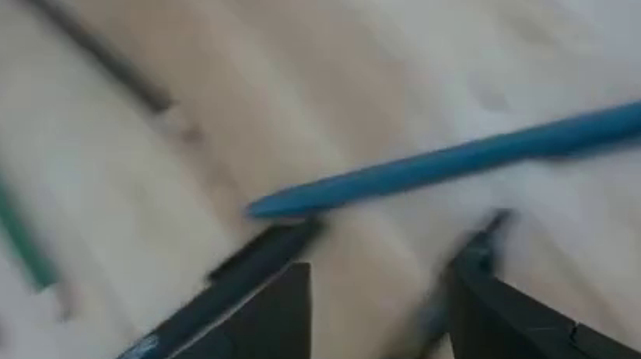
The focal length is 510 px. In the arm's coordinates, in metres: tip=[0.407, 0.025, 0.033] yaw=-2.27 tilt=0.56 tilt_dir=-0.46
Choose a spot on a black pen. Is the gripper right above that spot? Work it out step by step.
Black pen: at (400, 353)
Going straight down, the gripper lands at: (388, 278)
Gap right in the image ~ 0.003 m
Gap up in the image ~ -0.022 m
Image right, in the arm's axes = (cos(yaw), sin(yaw)) = (cos(-2.27), sin(-2.27)) = (-0.644, -0.765)
Image up, in the arm's axes = (-sin(yaw), cos(yaw)) = (0.765, -0.644)
Move = gap right * image right + gap up * image up = 0.003 * (-0.644, -0.765) + (-0.022) * (0.765, -0.644) = (-0.019, 0.012) m
Target = tip + move = (0.407, 0.025) + (-0.019, 0.012) = (0.388, 0.037) m
Distance to move = sqrt((-0.019)**2 + 0.012**2) = 0.022 m
Lined up (within 0.02 m)? 0.022 >= 0.02, so no
